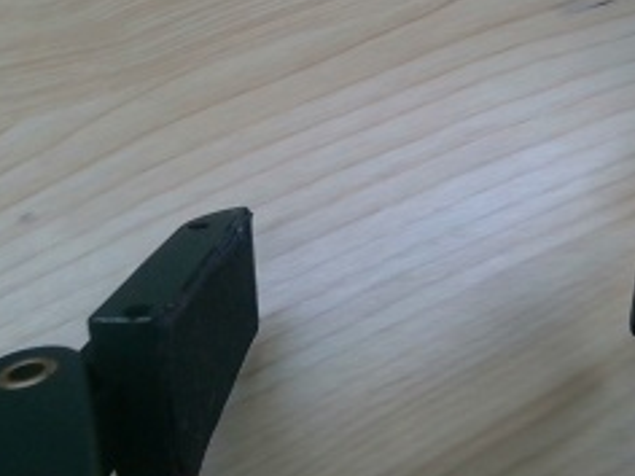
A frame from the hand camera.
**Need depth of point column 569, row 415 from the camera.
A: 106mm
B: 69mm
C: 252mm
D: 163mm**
A: 106mm

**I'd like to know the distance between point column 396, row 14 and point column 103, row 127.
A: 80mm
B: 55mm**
A: 80mm

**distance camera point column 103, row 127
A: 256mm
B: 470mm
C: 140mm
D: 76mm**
C: 140mm

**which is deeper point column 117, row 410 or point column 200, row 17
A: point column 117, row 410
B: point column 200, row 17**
B: point column 200, row 17

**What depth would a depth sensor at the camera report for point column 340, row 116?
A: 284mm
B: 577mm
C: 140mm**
C: 140mm

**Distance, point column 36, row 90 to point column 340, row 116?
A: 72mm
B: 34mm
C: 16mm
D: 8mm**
A: 72mm

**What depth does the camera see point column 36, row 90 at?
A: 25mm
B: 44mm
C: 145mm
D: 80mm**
C: 145mm

